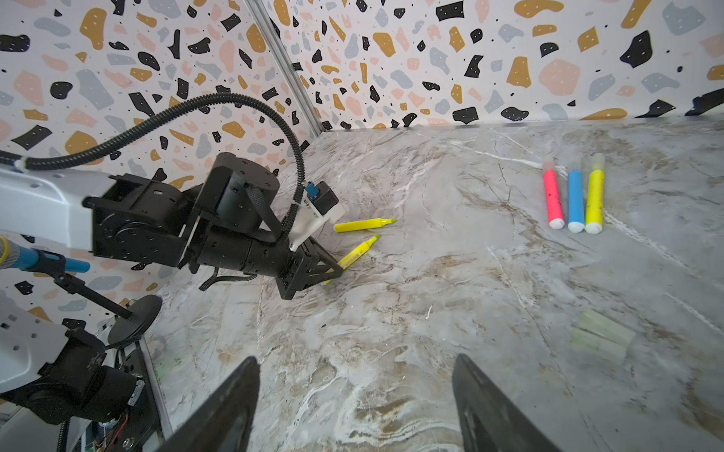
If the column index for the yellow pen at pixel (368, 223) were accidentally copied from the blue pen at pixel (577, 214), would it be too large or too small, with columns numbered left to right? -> too large
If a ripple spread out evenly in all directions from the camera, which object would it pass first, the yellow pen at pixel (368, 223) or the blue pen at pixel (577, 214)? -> the blue pen
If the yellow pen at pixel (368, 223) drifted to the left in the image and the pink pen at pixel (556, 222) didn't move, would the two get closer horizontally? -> no
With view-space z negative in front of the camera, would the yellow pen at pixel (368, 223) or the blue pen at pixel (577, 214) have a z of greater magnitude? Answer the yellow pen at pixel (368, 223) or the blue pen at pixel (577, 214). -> the yellow pen
